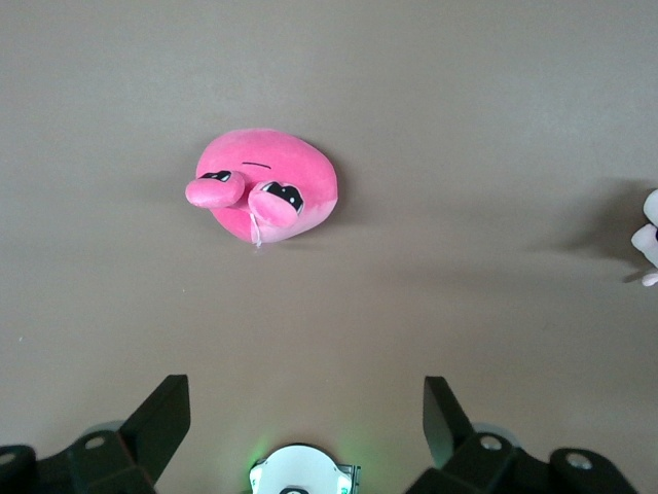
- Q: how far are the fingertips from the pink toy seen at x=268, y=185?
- Approx. 28.1 cm
